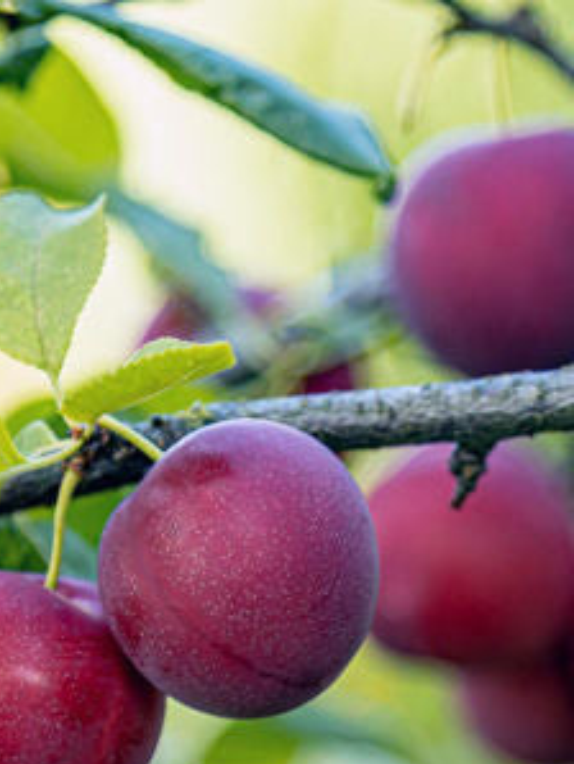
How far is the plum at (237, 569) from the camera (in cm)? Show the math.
Opposite edges: (237, 420), (237, 719)
Physical size ≈ 3.3 cm
Size in pixels = 719 - 420 = 299 px
Focal length ≈ 3440 px
Distance = focal length · physical size / size in pixels = 3440 · 3.3 / 299 = 38.0 cm
